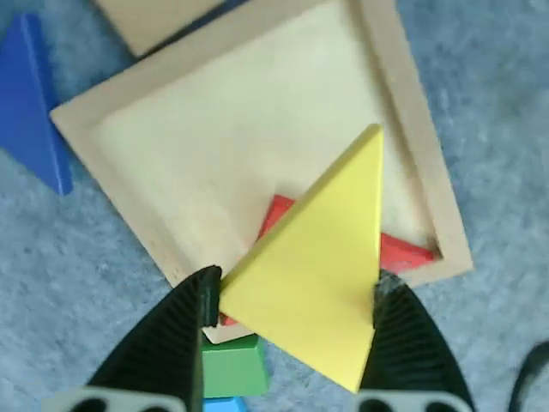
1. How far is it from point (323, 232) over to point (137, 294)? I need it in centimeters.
Roughly 11.5 cm.
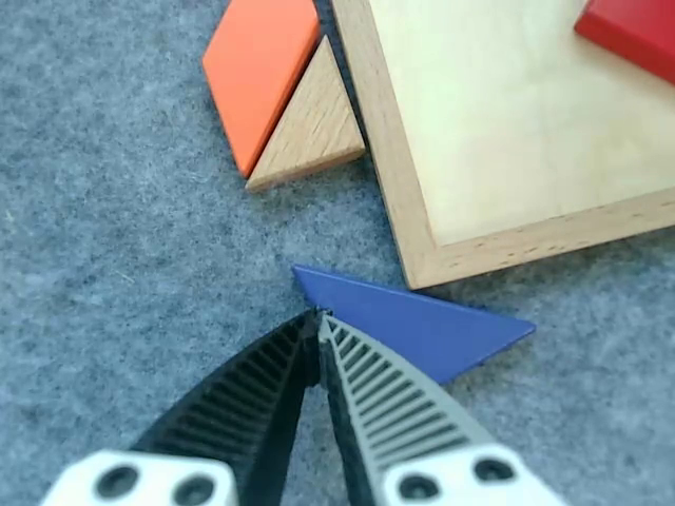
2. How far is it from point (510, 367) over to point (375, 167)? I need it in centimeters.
Roughly 6.5 cm.
